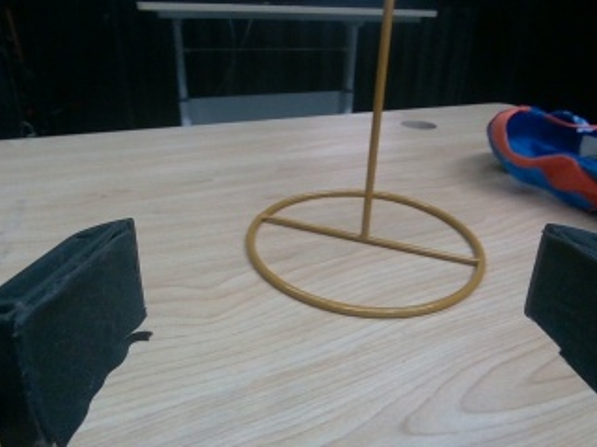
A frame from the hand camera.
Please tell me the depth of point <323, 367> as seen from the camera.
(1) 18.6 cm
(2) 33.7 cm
1

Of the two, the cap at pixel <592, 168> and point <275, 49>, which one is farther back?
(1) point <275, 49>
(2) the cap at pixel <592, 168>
1

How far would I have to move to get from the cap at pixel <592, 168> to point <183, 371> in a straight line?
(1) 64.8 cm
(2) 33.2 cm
2

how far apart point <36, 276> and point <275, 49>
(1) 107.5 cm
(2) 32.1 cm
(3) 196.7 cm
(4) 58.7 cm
3

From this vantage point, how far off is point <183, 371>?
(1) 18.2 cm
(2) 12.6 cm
1

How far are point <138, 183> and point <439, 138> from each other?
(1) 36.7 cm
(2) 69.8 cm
1

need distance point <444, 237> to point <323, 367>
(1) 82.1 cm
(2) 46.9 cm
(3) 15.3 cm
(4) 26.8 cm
3

